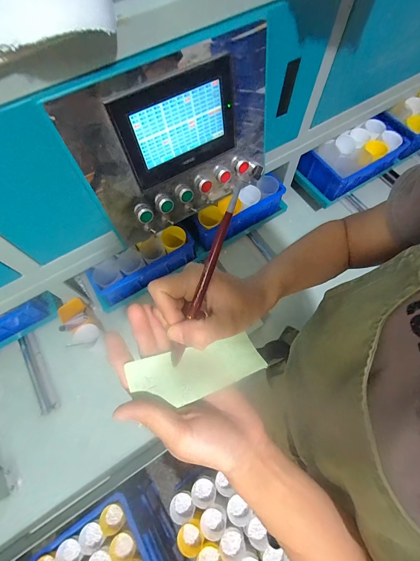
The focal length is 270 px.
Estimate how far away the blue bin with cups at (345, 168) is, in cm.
84.3
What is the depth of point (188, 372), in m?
0.247
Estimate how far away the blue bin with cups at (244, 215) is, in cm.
77.6
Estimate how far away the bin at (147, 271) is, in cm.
70.9
